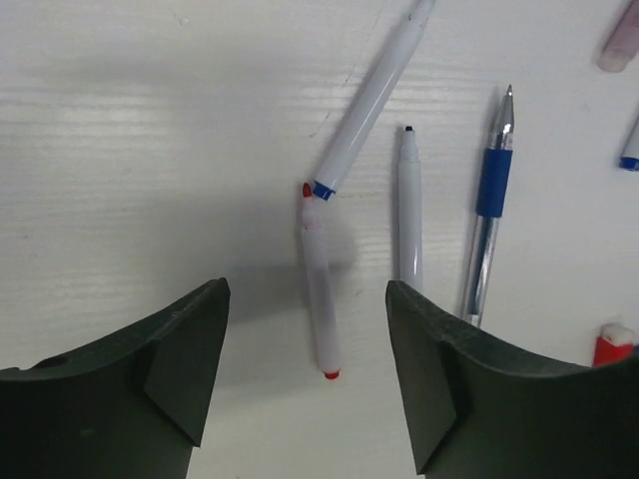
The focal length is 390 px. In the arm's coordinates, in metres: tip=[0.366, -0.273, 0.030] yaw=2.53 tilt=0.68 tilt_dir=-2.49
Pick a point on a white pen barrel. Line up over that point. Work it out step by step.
White pen barrel: at (316, 258)
Going straight down, the gripper lands at: (299, 274)
Gap right in the picture ≈ 0.007 m
Gap up in the picture ≈ 0.007 m
Picture right, in the arm's axes = (cos(yaw), sin(yaw)) = (cos(2.53), sin(2.53)) = (-0.819, 0.574)
Picture up, in the arm's axes = (-sin(yaw), cos(yaw)) = (-0.574, -0.819)
Move = gap right · picture right + gap up · picture up = 0.007 · (-0.819, 0.574) + 0.007 · (-0.574, -0.819) = (-0.010, -0.002) m
Target = tip + move = (0.366, -0.273) + (-0.010, -0.002) = (0.356, -0.275) m
Distance to move = √((-0.010)² + (-0.002)²) = 0.010 m
Lined up already (within 0.02 m)? 0.010 < 0.02, so yes
